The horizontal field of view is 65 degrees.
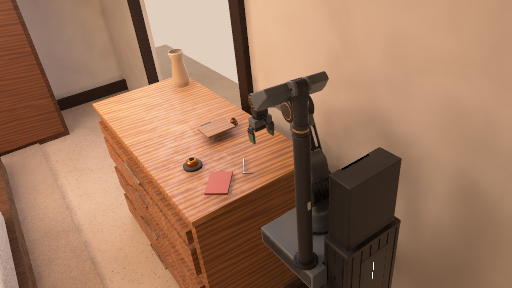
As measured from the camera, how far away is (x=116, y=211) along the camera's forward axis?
3.057 m

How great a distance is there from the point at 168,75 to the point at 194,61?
52.4cm

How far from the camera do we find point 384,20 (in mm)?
1408

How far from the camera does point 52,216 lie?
303.9 cm

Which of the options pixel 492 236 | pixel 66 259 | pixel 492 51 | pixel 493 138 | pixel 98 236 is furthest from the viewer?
pixel 98 236

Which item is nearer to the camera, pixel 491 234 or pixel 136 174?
pixel 491 234

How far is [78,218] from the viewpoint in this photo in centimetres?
303.0

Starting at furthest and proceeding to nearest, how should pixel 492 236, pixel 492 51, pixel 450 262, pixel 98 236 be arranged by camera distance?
1. pixel 98 236
2. pixel 450 262
3. pixel 492 236
4. pixel 492 51

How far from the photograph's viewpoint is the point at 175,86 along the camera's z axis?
2626 mm

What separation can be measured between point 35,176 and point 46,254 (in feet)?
3.506

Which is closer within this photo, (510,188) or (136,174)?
(510,188)

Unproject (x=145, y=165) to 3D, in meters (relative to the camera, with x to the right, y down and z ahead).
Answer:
(-0.523, 0.102, 1.887)

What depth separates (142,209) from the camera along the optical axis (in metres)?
2.372

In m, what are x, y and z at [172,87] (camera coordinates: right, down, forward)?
(-0.550, -0.372, 2.626)

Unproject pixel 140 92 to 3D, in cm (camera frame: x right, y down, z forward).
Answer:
(-75.5, -33.7, 260.6)

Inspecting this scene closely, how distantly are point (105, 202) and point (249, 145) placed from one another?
174.0 cm

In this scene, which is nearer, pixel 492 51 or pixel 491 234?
pixel 492 51

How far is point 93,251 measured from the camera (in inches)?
107.36

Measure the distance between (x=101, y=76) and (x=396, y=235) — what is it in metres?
4.326

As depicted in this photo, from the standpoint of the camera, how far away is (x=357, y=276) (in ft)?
4.425

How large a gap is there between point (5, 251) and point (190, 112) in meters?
1.285

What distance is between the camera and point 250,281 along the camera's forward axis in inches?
76.31

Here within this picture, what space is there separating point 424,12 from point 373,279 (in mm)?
925
